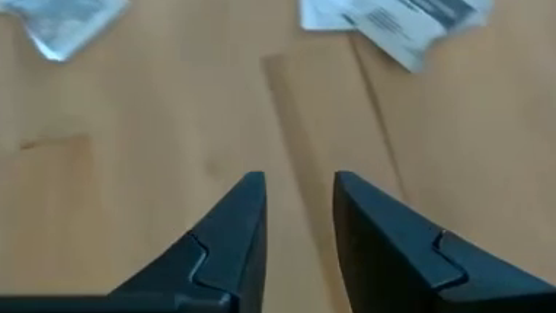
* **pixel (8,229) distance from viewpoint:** 8.3 inches
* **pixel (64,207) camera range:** 8.4 inches
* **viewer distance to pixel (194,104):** 8.7 inches
